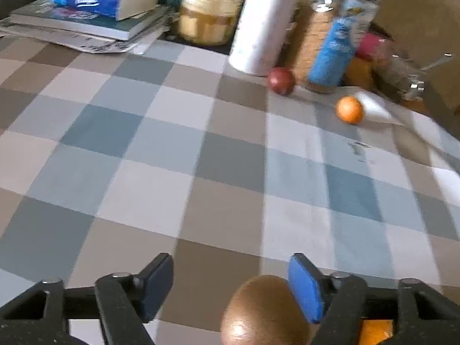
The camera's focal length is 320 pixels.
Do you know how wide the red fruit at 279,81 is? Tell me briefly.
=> Maybe 0.035 metres.
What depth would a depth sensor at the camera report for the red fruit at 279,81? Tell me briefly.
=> Roughly 0.377 metres from the viewpoint.
